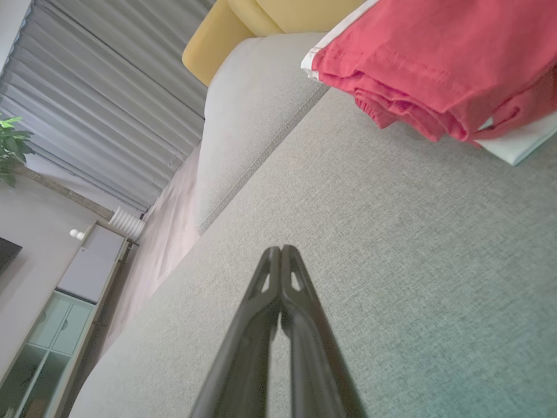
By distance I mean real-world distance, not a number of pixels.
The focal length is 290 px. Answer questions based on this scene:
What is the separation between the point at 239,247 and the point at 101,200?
3.893 metres

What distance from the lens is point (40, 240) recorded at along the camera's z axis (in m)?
2.609

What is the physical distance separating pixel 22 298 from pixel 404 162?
2.976m

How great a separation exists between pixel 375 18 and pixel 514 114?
0.366 feet

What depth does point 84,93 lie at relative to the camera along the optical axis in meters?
3.247

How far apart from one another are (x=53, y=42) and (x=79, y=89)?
482 millimetres

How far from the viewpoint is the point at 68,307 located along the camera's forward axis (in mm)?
2037

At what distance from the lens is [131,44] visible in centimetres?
312.3

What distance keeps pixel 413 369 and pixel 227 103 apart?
1039 millimetres

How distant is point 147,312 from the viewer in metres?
0.443

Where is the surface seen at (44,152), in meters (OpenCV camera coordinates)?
(-2.832, -0.687, 3.437)

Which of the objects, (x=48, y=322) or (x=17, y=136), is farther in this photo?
(x=17, y=136)

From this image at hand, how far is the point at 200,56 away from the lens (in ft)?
8.309

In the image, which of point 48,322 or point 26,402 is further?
point 48,322

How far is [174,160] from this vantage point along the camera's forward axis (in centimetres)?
376.9

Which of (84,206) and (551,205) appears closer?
(551,205)

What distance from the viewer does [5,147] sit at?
8.682 ft

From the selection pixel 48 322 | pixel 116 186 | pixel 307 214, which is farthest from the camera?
pixel 116 186

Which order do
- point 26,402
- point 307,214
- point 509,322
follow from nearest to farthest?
point 509,322, point 307,214, point 26,402

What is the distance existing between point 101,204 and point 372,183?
3902 mm

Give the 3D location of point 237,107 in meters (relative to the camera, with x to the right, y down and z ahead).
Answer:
(-0.116, -0.284, 0.830)

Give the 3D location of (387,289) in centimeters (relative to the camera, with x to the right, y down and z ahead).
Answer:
(6.1, 4.5, 15.8)

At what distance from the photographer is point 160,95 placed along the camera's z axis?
339.4 centimetres
